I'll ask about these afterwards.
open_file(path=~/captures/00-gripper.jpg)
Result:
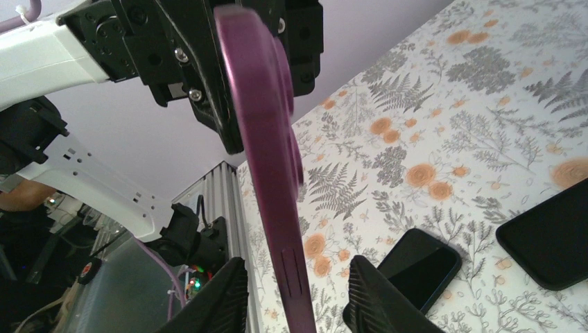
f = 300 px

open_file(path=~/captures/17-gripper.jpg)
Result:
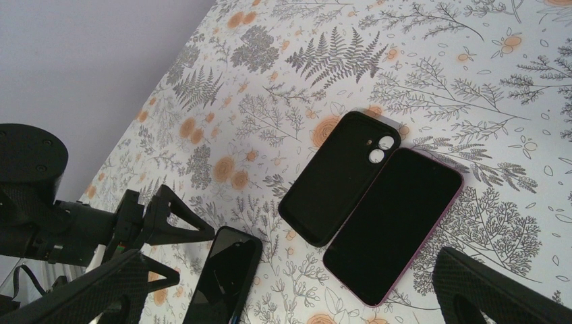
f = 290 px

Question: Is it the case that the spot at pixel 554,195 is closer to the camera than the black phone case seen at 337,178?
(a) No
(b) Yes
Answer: b

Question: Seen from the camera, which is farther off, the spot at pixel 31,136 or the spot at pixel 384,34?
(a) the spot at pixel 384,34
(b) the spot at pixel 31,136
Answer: a

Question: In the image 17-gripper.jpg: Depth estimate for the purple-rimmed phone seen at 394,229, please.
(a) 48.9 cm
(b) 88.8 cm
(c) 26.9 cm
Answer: c

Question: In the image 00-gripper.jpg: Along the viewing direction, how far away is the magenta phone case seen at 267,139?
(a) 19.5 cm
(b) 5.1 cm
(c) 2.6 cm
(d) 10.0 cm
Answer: b

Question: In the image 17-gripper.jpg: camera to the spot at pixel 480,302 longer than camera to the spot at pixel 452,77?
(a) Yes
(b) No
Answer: b

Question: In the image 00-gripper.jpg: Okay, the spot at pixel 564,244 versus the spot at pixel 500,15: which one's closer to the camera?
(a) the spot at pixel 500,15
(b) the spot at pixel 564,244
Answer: b

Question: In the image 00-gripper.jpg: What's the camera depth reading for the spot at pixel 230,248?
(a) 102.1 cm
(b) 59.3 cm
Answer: b

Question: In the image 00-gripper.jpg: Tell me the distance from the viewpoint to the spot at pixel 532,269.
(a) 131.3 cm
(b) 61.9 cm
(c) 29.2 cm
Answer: c

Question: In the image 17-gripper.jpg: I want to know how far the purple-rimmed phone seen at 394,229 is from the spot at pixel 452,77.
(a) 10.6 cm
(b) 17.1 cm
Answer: b

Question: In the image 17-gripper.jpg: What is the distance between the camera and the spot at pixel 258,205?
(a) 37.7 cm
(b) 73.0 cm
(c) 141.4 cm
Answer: a

